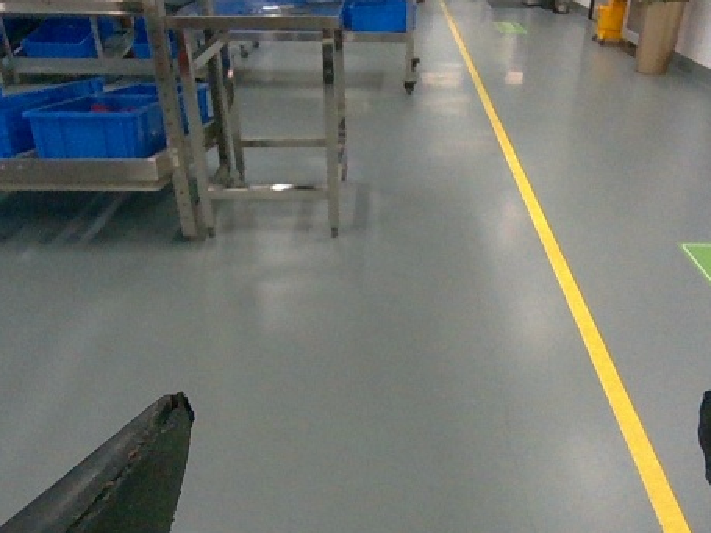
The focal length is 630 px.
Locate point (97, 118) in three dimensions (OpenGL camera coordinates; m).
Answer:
(-0.807, 0.465, -2.011)

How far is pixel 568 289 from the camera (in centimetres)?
202.6

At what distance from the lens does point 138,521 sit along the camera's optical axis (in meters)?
0.08

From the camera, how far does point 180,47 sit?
6.730ft

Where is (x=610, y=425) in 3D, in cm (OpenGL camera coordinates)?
(61.3, -38.5, -147.5)

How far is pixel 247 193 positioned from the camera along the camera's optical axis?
231.7 centimetres

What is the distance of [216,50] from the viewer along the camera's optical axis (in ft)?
7.85

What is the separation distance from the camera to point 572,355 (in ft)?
5.64

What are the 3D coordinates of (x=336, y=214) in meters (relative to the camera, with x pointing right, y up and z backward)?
(-0.068, 0.190, -2.341)

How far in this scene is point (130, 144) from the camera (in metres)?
2.06

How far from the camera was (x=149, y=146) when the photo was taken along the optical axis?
7.103ft

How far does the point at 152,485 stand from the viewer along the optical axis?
0.09 metres
